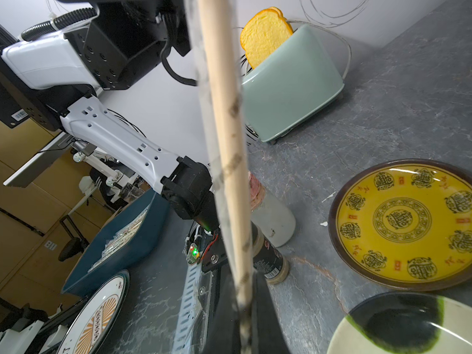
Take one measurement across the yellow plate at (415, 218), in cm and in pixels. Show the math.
True size ~ 14.1 cm
Opposite edges: (414, 159), (414, 290)
Apparent size = 290 - 159 = 131 px
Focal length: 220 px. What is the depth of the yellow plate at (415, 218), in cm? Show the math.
Distance from the camera = focal length * true size / apparent size = 220 * 14.1 / 131 = 23.7 cm
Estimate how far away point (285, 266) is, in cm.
28.6
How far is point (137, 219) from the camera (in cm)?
74.4
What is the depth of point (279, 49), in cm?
44.0
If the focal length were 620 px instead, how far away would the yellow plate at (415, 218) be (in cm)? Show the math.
Distance from the camera = focal length * true size / apparent size = 620 * 14.1 / 131 = 66.7 cm
